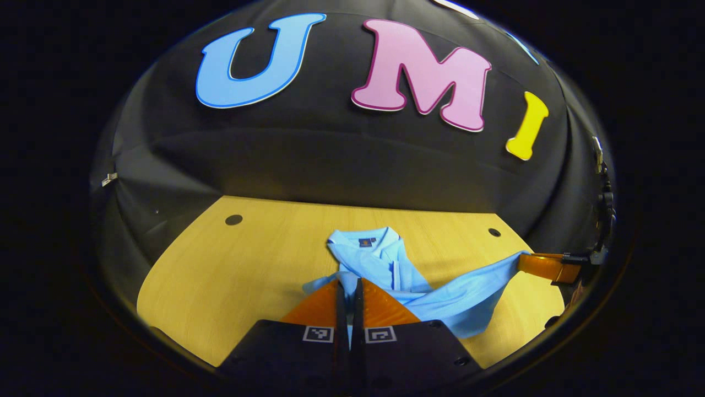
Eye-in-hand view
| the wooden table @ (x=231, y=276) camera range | 26.7 centimetres. |
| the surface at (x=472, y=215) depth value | 51.4 centimetres. |
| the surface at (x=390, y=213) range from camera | 51.1 centimetres. |
